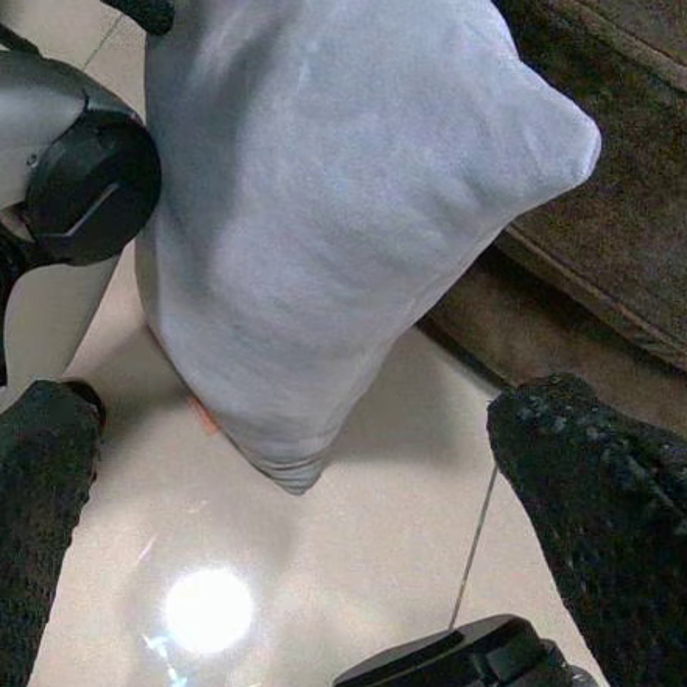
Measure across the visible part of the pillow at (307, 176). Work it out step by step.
True span ~ 18.2 cm
Endpoints: (155, 40), (440, 295)
Apparent span = sqrt((440 - 155)**2 + (295 - 40)**2) = 382 px
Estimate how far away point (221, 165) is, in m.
0.289
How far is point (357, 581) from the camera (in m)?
0.523
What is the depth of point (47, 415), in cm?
9.1
